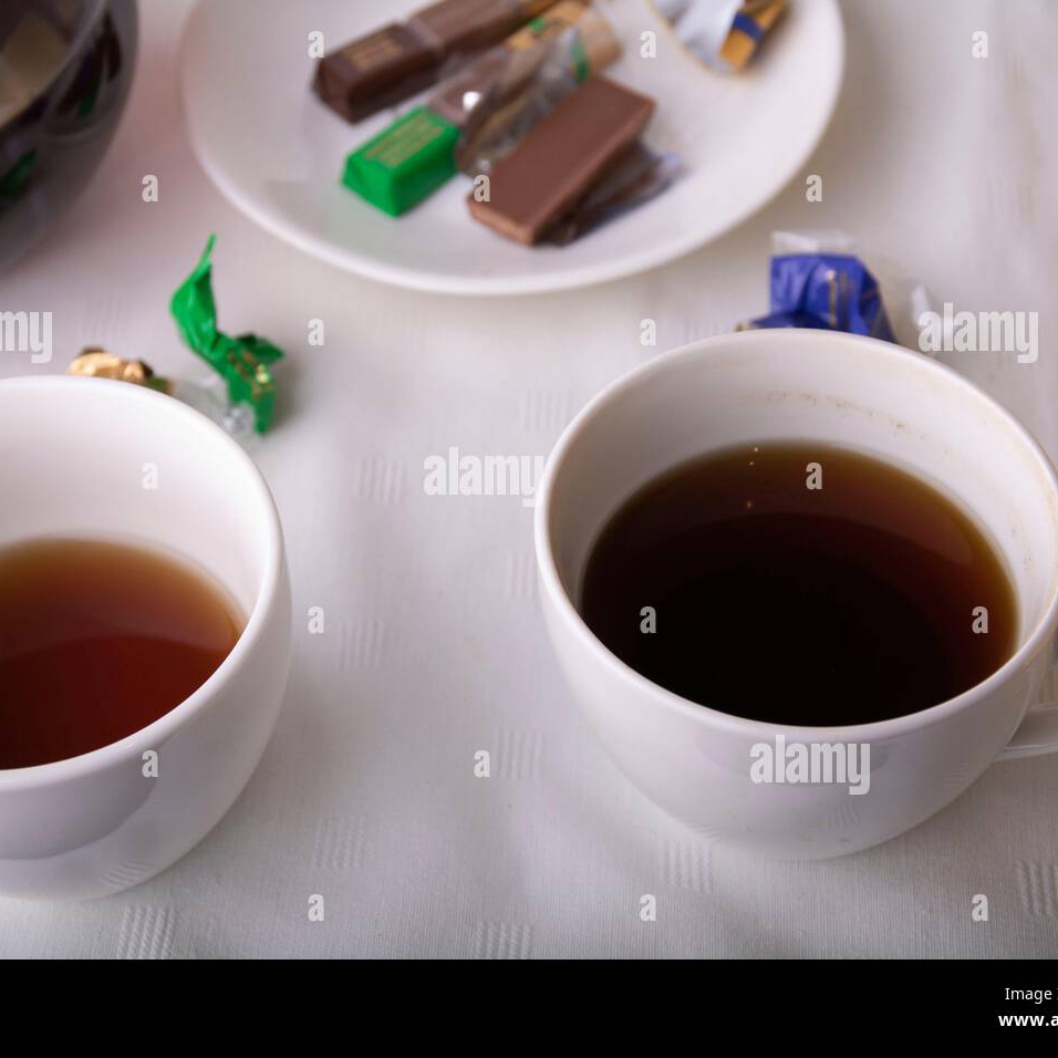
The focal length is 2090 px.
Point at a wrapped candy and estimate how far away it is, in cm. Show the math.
Pixel: (822, 287)
Opposite edges: (771, 262), (892, 329)
Size in the image = √((892 − 771)² + (329 − 262)²) = 138 px
True size ≈ 3.0 cm
Distance = focal length × true size / size in the image = 2090 × 3.0 / 138 = 45.4 cm
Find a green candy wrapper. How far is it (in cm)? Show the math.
Pixel: (225, 348)
Opposite edges: (186, 279), (272, 419)
Size in the image = √((272 − 186)² + (419 − 279)²) = 164 px
True size ≈ 3.5 cm
Distance = focal length × true size / size in the image = 2090 × 3.5 / 164 = 44.6 cm
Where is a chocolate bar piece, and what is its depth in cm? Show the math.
Pixel: (561, 158)
Opposite edges: (489, 226), (636, 92)
Size in the image = √((636 − 489)² + (226 − 92)²) = 199 px
True size ≈ 4.6 cm
Distance = focal length × true size / size in the image = 2090 × 4.6 / 199 = 48.3 cm
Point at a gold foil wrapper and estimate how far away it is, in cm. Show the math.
Pixel: (115, 369)
Opposite edges: (71, 360), (172, 386)
Size in the image = √((172 − 71)² + (386 − 360)²) = 104 px
True size ≈ 2.2 cm
Distance = focal length × true size / size in the image = 2090 × 2.2 / 104 = 44.2 cm
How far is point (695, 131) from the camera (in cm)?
49.9
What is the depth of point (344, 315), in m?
0.47
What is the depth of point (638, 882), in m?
0.39
